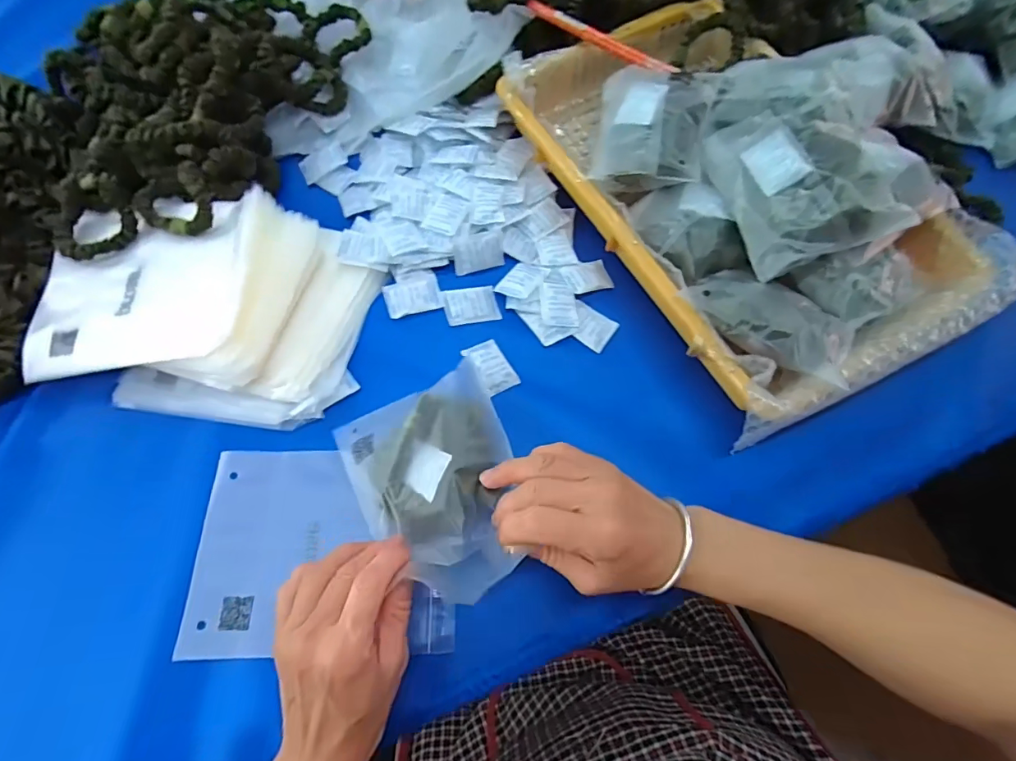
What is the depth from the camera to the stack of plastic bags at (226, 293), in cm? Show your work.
Opposite edges: (36, 309), (370, 307)
True size across the view ≈ 26.9 cm
Size in the image = √((370 − 36)² + (309 − 307)²) = 334 px
Focal length ≈ 470 px
Distance = focal length × true size / size in the image = 470 × 26.9 / 334 = 37.9 cm
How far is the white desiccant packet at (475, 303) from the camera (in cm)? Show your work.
Opposite edges: (443, 309), (497, 302)
True size across the view ≈ 4.7 cm
Size in the image = √((497 − 443)² + (309 − 302)²) = 54 px
Distance = focal length × true size / size in the image = 470 × 4.7 / 54 = 40.9 cm
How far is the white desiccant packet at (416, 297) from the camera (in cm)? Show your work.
Opposite edges: (385, 304), (440, 290)
True size across the view ≈ 4.9 cm
Size in the image = √((440 − 385)² + (304 − 290)²) = 57 px
Distance = focal length × true size / size in the image = 470 × 4.9 / 57 = 40.4 cm
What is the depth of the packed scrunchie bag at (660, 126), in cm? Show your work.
Opposite edges: (602, 95), (715, 95)
True size across the view ≈ 9.8 cm
Size in the image = 715 − 602 = 113 px
Distance = focal length × true size / size in the image = 470 × 9.8 / 113 = 40.8 cm
